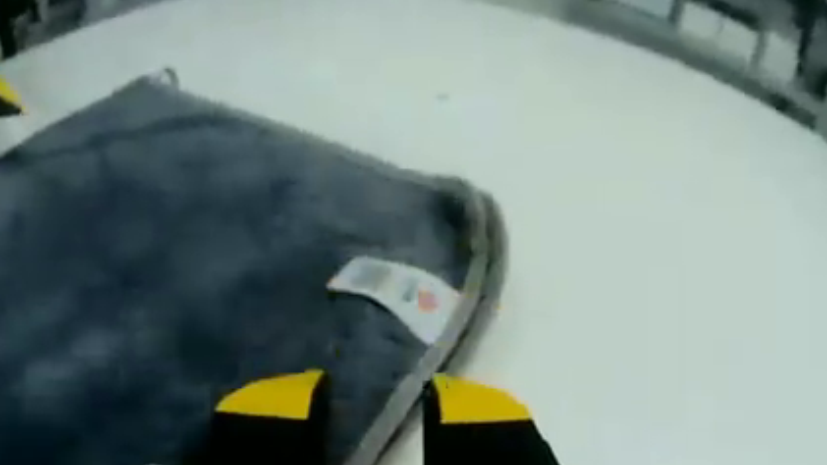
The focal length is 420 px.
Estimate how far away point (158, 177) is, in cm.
24.4
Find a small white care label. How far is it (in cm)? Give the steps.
Location: (411, 295)
Edges: (347, 263), (449, 319)
Span in pixels = √((449 − 347)² + (319 − 263)²) = 116 px
Actual span ≈ 5.1 cm
Distance = focal length × actual span ÷ span in pixels = 420 × 5.1 ÷ 116 = 18.5 cm
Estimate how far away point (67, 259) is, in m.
0.182
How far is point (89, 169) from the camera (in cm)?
24.6
